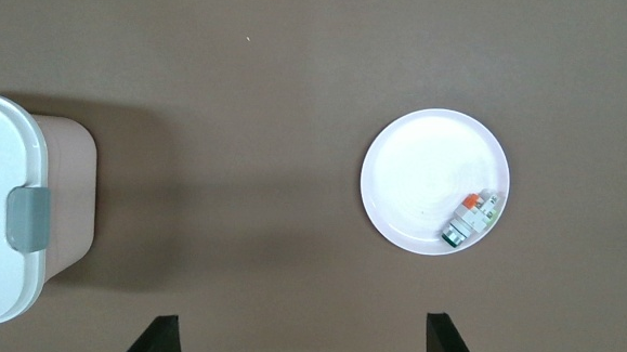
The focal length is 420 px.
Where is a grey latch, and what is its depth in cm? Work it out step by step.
Position in the image: (28, 216)
Opposite edges: (28, 187), (28, 252)
Size in the image = 252 − 187 = 65 px
Actual size ≈ 6.5 cm
Distance from the camera = focal length × actual size / size in the image = 420 × 6.5 / 65 = 42.0 cm
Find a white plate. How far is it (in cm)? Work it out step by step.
Position in the image: (434, 156)
Opposite edges: (361, 182), (509, 182)
Size in the image = 509 − 361 = 148 px
Actual size ≈ 18.5 cm
Distance from the camera = focal length × actual size / size in the image = 420 × 18.5 / 148 = 52.5 cm
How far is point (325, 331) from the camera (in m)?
0.569
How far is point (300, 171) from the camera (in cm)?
54.9
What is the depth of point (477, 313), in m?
0.556
